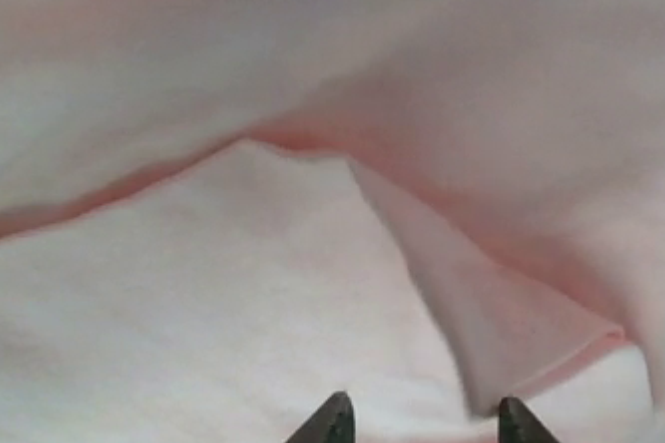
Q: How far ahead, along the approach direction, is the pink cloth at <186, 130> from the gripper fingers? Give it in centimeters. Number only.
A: 3.7
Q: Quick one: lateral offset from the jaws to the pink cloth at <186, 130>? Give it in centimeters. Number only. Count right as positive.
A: -4.4
